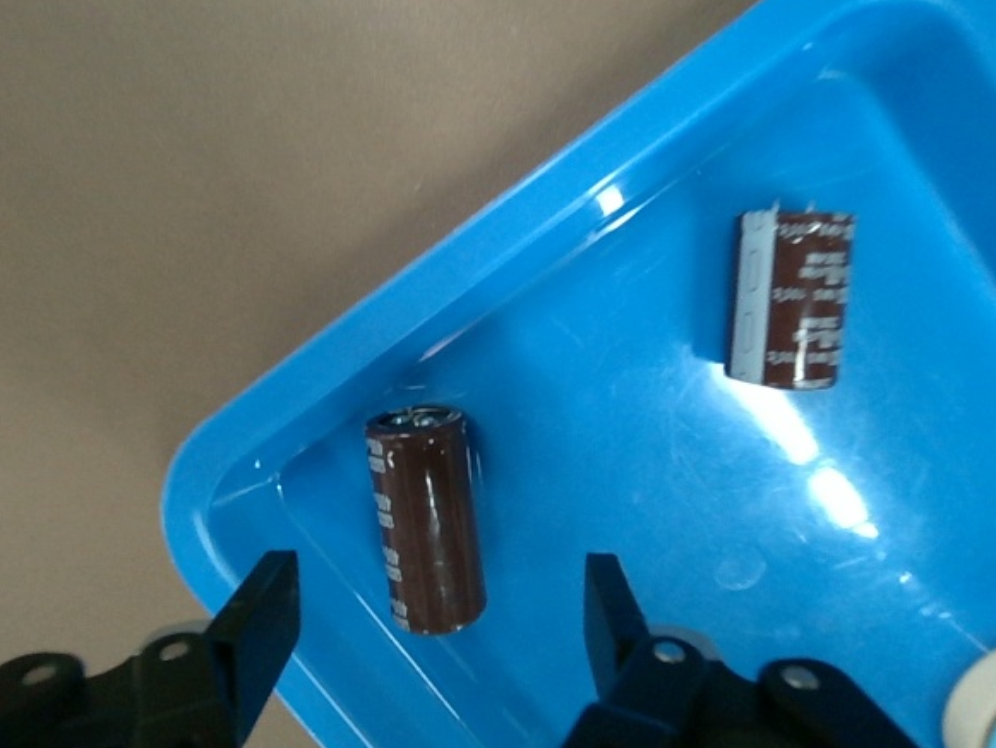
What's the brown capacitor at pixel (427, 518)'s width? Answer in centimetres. approximately 2.7 centimetres
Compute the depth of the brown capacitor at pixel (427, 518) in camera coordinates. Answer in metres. approximately 0.183 metres
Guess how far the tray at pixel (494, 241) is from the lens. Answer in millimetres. approximately 167 millimetres
